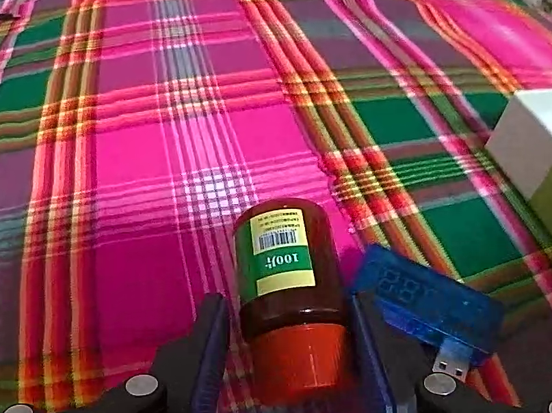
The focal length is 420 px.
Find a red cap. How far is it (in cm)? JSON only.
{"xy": [304, 362], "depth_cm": 9.8}
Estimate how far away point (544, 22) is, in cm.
36.7
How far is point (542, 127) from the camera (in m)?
0.157
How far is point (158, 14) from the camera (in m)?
0.267
